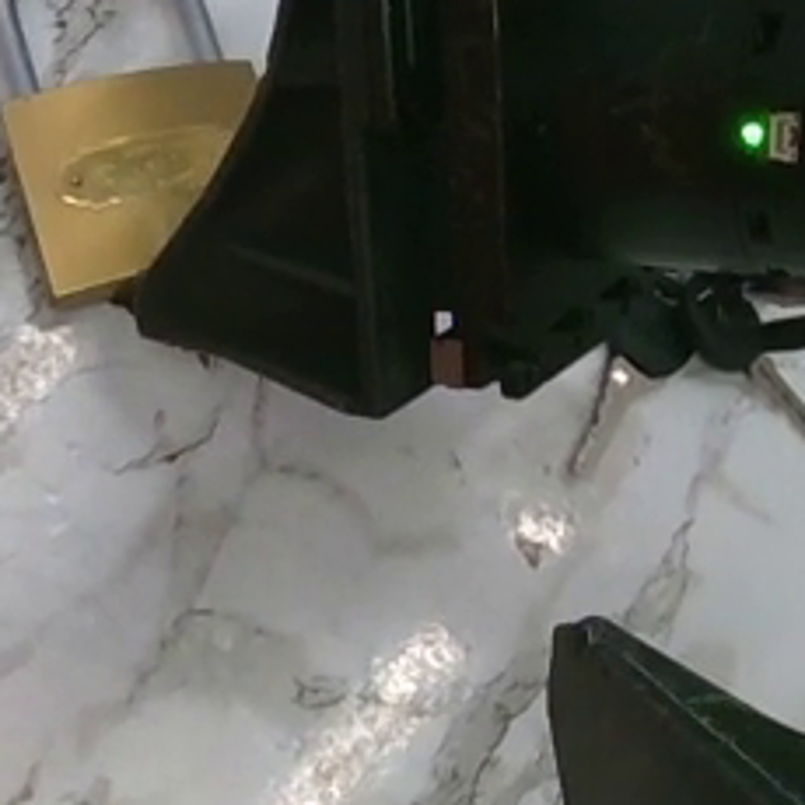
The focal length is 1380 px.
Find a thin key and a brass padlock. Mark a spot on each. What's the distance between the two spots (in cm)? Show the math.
Thin key: at (761, 376), depth ~ 38.3 cm
Brass padlock: at (117, 152), depth ~ 32.8 cm
Offset across the image ~ 18.3 cm
Depth offset = 38.3 - 32.8 = 5.5 cm
Straight-line distance = sqrt(offset across the image**2 + depth offset**2) = sqrt(18.3**2 + 5.5**2) = 19.1 cm
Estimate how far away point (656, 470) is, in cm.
37.1
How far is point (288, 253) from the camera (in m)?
0.266
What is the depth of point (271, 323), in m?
0.276
